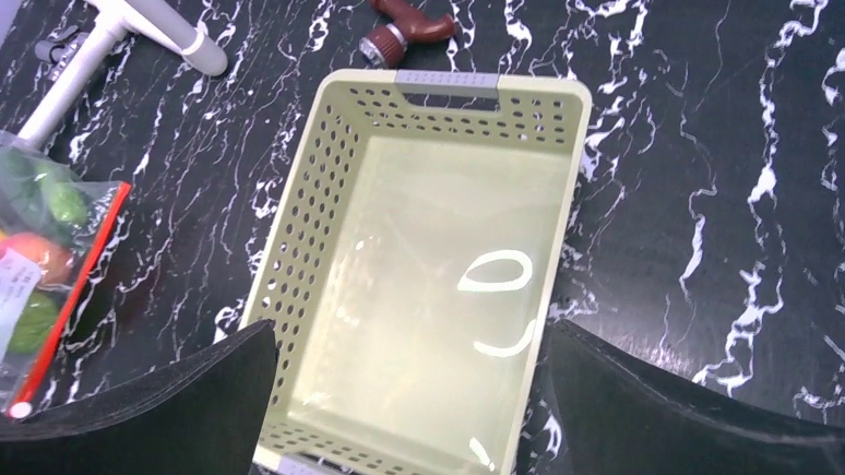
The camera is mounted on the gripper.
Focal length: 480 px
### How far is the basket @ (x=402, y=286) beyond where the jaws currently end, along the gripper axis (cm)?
16.3cm.

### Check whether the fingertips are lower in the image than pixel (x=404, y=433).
No.

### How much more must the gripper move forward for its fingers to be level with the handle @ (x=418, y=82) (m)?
0.246m.

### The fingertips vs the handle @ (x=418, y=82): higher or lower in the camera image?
Lower.

